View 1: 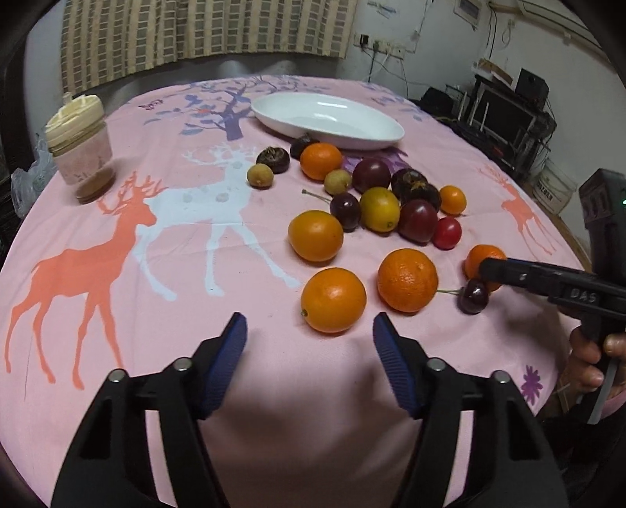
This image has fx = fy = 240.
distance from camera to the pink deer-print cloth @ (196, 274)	6.2 in
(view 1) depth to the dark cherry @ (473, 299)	6.0 in
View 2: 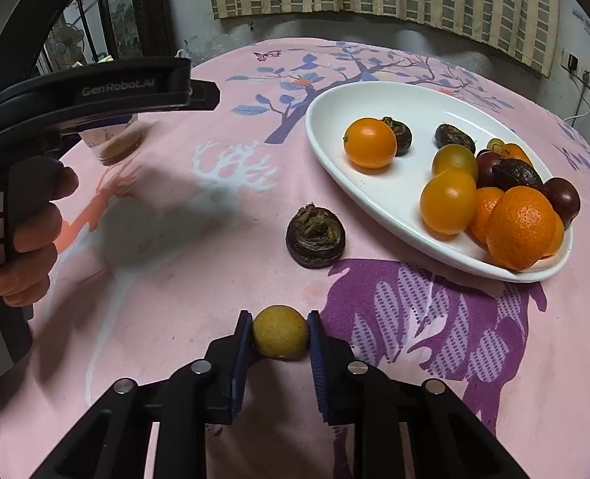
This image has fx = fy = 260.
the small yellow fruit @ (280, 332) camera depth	4.2 in
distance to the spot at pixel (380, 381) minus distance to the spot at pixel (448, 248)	-1.5 in
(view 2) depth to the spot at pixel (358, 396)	2.7 in
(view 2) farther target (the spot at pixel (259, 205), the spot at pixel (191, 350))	The spot at pixel (259, 205)
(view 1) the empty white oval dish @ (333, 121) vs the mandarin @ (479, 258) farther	The empty white oval dish
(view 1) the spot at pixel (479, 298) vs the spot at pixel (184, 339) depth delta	0.9 in
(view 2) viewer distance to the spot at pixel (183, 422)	2.0 in
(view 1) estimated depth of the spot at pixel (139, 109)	15.3 in
